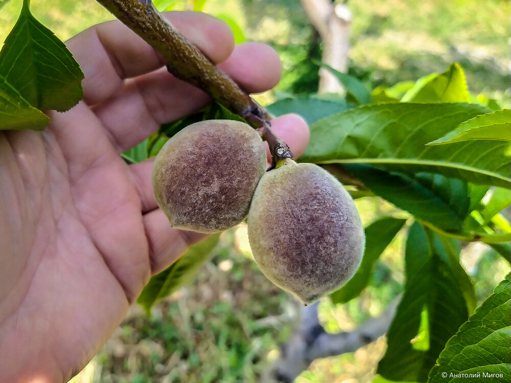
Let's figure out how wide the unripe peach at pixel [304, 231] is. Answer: 3.4 centimetres
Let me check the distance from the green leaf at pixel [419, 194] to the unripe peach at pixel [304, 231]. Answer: 7.2 centimetres
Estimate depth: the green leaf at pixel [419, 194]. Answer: 21.3 centimetres
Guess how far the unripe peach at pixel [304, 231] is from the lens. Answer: 16.2 centimetres
